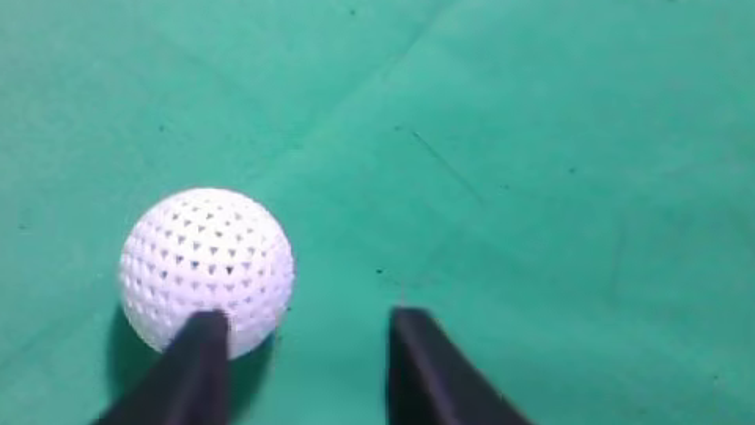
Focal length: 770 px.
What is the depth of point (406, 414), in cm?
10.4
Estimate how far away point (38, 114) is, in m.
0.21
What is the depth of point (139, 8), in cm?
21.3
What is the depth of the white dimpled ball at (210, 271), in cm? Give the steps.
Actual size ≈ 3.9 cm
Opposite edges: (121, 262), (293, 280)
Size in the image = sqrt((293 - 121)^2 + (280 - 262)^2) = 173 px
Depth = focal length * actual size / size in the image = 770 * 3.9 / 173 = 17.4 cm
